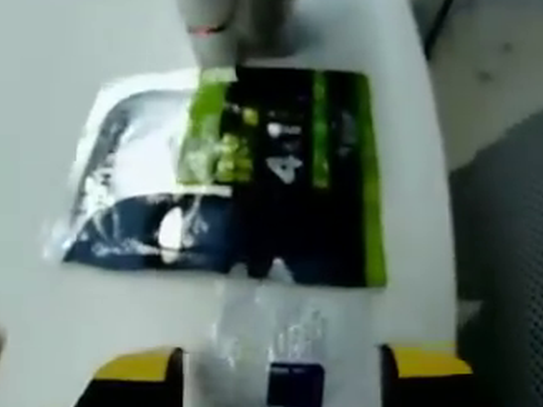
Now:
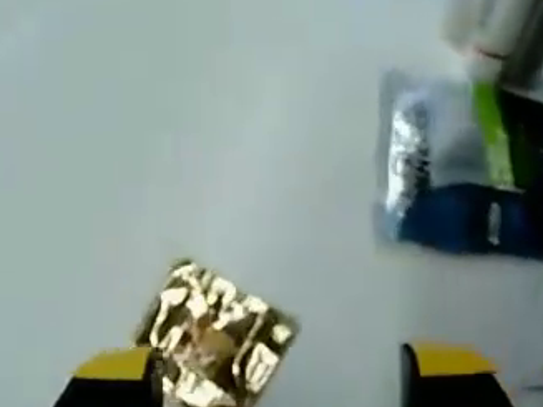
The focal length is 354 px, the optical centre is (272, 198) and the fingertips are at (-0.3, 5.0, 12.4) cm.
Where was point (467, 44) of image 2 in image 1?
[184, 24]
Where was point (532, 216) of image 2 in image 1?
[245, 221]
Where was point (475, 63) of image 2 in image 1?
[197, 44]
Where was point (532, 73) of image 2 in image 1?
[277, 35]
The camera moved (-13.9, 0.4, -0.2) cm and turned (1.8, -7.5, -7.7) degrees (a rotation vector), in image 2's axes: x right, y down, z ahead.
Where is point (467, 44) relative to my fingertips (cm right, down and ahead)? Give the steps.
In image 1: (184, 24)
Lens distortion: too large to triangulate
Depth by eye ≈ 19.4 cm
Right of the camera ≈ 13.1 cm
Down from the camera ≈ -10.3 cm
Offset = (right, down, depth) - fingertips = (13.1, -10.3, 19.4) - (-0.3, 5.0, 12.4) = (13.4, -15.3, 7.0) cm
Between the fingers? no
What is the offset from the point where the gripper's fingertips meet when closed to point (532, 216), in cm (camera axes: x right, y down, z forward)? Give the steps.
In image 1: (245, 221)
Lens distortion: too large to triangulate
Depth by eye ≈ 15.2 cm
Right of the camera ≈ 14.0 cm
Down from the camera ≈ 1.0 cm
Offset = (right, down, depth) - fingertips = (14.0, 1.0, 15.2) - (-0.3, 5.0, 12.4) = (14.3, -4.0, 2.8) cm
Between the fingers? no
